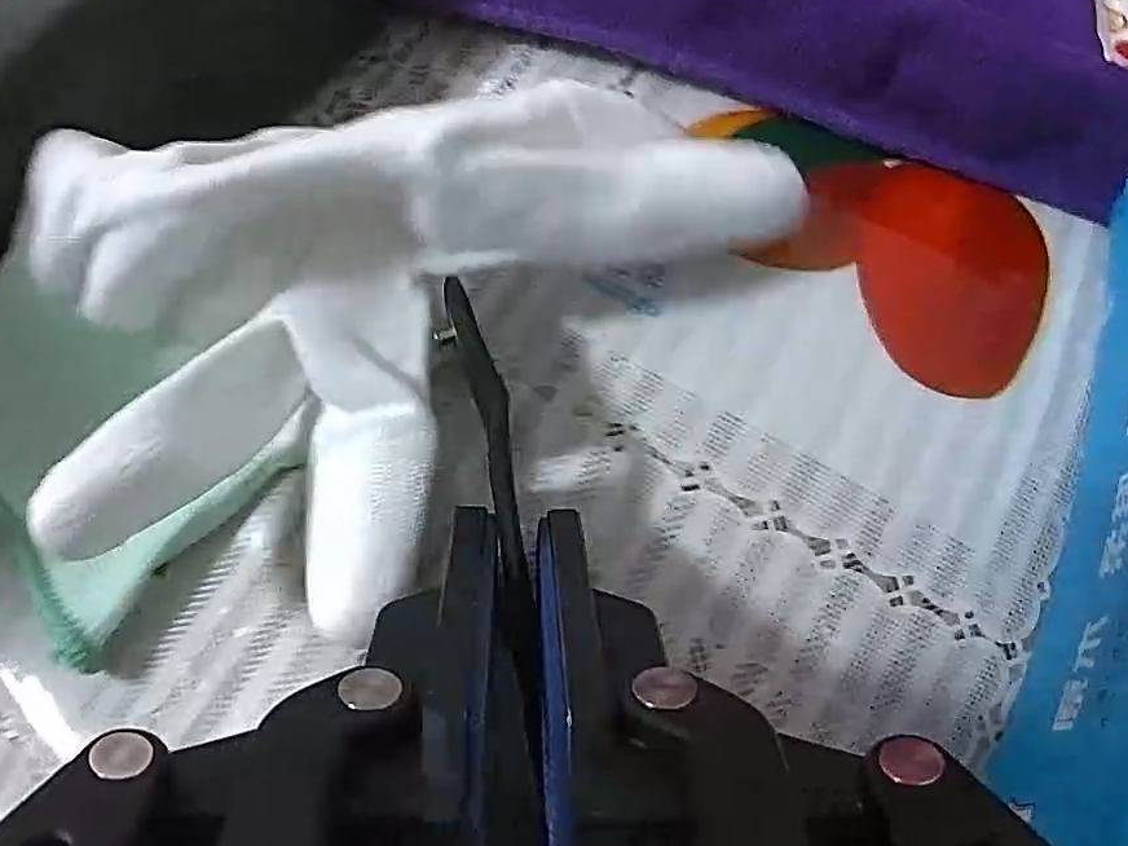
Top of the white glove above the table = 0.048 meters
